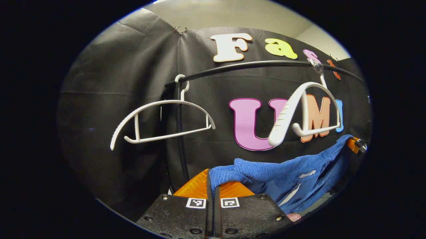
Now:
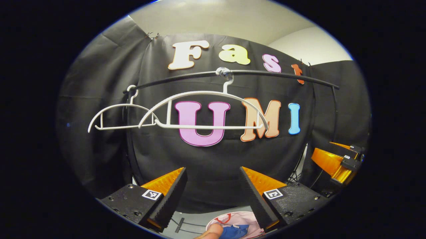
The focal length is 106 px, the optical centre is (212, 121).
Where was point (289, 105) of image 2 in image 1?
[335, 101]
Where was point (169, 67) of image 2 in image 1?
[214, 59]
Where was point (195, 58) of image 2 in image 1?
[243, 51]
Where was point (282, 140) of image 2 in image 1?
[331, 139]
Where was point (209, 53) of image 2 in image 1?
[255, 45]
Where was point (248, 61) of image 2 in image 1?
[295, 55]
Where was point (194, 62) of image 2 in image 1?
[242, 54]
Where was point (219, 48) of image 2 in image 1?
[262, 42]
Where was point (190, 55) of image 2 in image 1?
[236, 47]
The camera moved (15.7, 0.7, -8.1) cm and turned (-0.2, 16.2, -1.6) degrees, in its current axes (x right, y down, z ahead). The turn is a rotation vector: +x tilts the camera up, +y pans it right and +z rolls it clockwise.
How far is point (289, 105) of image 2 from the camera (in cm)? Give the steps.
Match in image 1: (335, 101)
Lens distortion: too large to triangulate
Depth by eye ≈ 62.5 cm
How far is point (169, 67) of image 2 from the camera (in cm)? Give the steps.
Match in image 1: (214, 59)
Lens distortion: too large to triangulate
Depth by eye ≈ 54.4 cm
